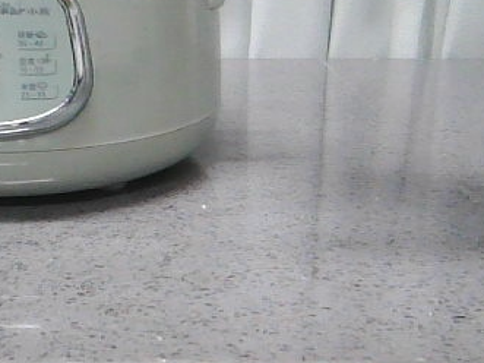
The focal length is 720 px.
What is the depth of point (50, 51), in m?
0.331
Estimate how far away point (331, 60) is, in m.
0.832
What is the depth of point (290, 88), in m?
0.840
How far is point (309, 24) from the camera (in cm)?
81.5
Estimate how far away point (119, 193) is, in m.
0.410
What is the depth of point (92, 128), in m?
0.357
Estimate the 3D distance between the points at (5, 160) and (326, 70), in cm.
57.3
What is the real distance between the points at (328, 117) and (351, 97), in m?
0.035
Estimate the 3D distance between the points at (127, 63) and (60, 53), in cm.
3.8
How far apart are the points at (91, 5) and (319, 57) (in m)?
0.545
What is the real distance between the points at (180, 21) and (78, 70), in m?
0.071
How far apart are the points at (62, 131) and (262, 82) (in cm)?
53.4
